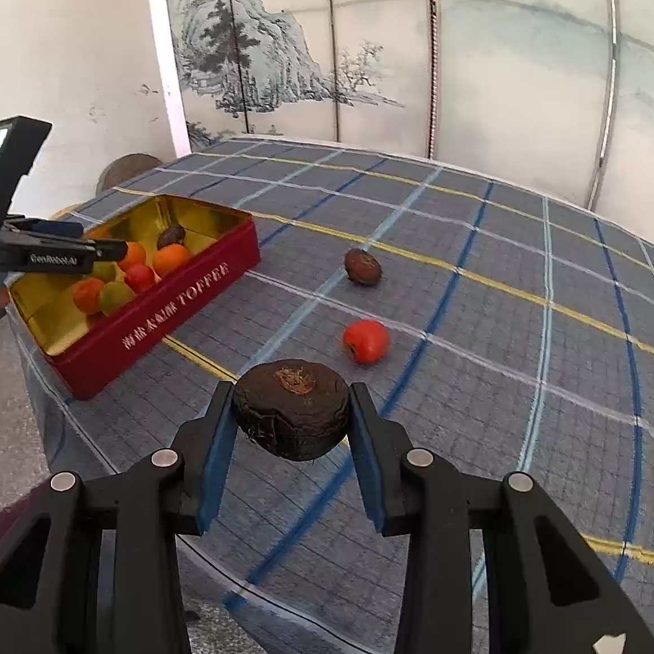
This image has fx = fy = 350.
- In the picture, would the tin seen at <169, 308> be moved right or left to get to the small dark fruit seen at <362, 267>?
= right
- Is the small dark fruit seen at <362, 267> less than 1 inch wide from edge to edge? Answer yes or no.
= no
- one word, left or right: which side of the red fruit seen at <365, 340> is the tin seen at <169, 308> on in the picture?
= left
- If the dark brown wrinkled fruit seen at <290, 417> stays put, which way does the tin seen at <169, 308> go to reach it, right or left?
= right
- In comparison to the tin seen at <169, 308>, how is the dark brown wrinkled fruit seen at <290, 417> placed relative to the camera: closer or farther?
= closer
